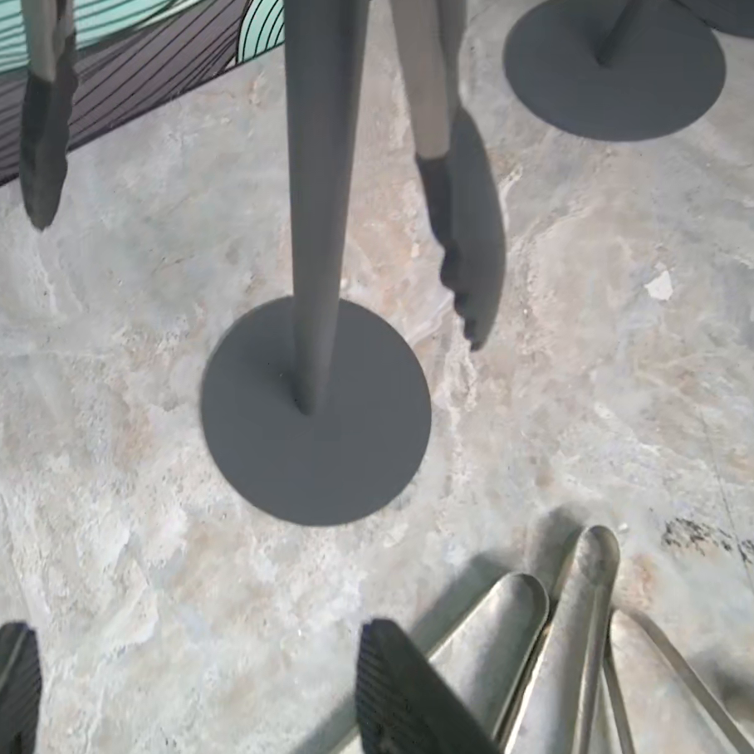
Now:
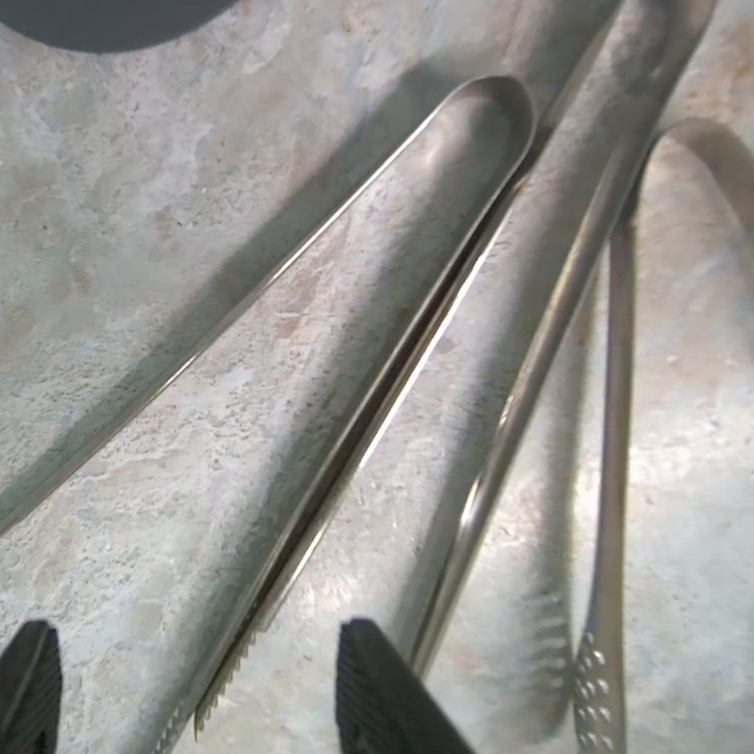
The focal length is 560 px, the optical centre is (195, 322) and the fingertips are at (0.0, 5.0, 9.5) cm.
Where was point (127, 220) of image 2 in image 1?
[317, 624]
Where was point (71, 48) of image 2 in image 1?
[287, 520]
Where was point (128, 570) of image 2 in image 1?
out of view
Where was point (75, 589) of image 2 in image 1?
out of view
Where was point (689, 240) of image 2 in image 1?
[649, 673]
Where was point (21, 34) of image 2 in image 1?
[258, 509]
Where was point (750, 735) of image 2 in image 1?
out of view
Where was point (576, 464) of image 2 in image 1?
out of view
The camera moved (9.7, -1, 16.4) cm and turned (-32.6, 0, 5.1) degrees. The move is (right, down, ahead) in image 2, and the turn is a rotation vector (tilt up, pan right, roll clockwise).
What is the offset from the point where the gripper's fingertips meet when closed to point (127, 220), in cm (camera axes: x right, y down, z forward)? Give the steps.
Same point in image 1: (317, 624)
Lens distortion: small
Corrected for the turn = (317, 624) rotated by (32.6, 0, -5.1) degrees = (313, 270)
Shift in x = 313 − 127 = 186 px
Pixels from centre = 313 − 195 = 118 px
Depth = (focal length × move right − pixels from centre × move ahead) ÷ shift = (560 × 9.7 − 118 × 16.4) ÷ 186 = (5432 − 1935.2) ÷ 186 = 3496.8 ÷ 186 = 18.8 cm
Right of the camera ≈ -2.3 cm
Down from the camera ≈ -3.2 cm
Offset = (right, down, depth) − fingertips = (-2.3, -3.2, 18.8) − (0.0, 5.0, 9.5) = (-2.3, -8.2, 9.3) cm
Would closing now pinch that exact spot? no
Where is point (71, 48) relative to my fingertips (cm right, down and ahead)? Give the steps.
Same point in image 1: (287, 520)
Lens distortion: small
Corrected for the turn = (287, 520) rotated by (32.6, 0, -5.1) degrees = (287, 183)
Shift in x = 287 − 71 = 216 px
Pixels from centre = 287 − 195 = 92 px
Depth = (focal length × move right − pixels from centre × move ahead) ÷ shift = (560 × 9.7 − 92 × 16.4) ÷ 216 = (5432 − 1508.8) ÷ 216 = 3923.2 ÷ 216 = 18.2 cm
Right of the camera ≈ -4.0 cm
Down from the camera ≈ -8.3 cm
Offset = (right, down, depth) − fingertips = (-4.0, -8.3, 18.2) − (0.0, 5.0, 9.5) = (-4.0, -13.3, 8.7) cm
Would closing now pinch that exact spot? no
